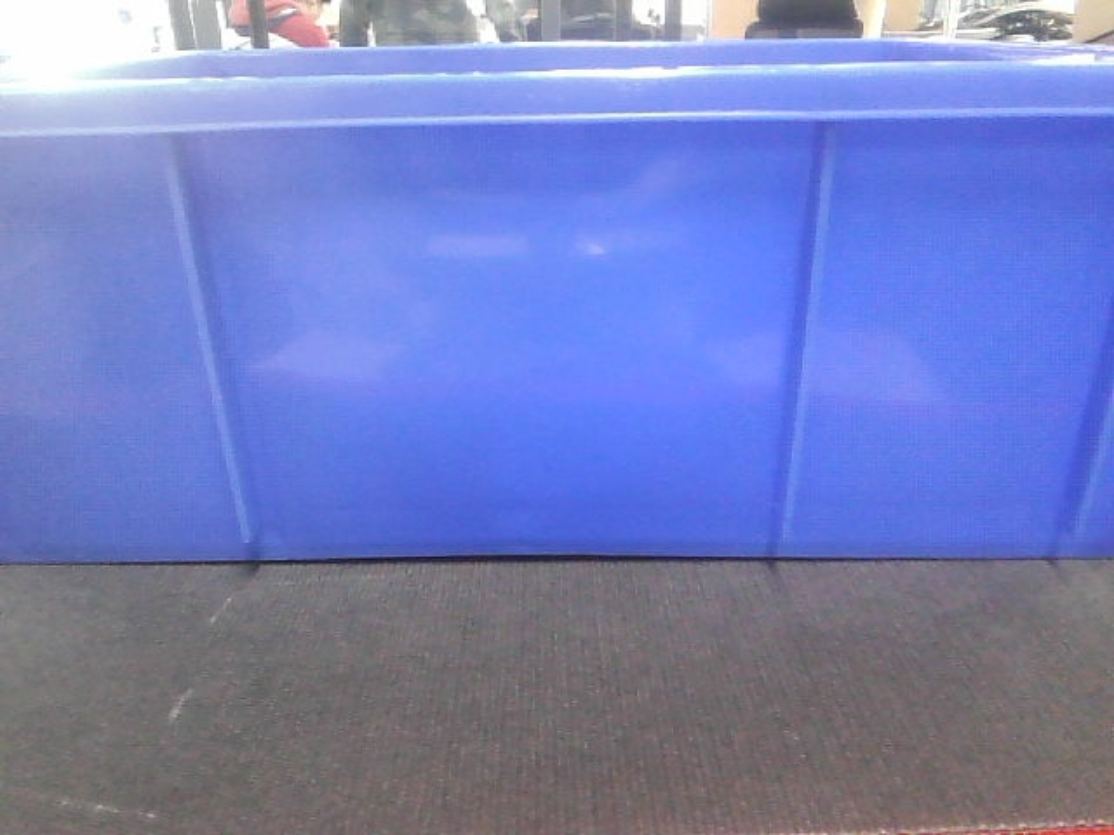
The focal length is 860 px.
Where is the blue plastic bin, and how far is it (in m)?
(690, 300), 0.274 m
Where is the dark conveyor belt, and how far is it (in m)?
(413, 693), 0.261 m
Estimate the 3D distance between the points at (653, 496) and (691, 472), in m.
0.02
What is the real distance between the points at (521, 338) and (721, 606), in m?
0.12
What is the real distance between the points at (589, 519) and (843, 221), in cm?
13.3
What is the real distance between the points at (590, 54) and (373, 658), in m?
0.42
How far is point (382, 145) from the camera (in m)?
0.26
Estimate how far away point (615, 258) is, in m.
0.27
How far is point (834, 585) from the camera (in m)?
0.31
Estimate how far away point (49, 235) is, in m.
0.28
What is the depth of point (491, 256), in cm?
26.9
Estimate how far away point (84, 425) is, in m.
0.30
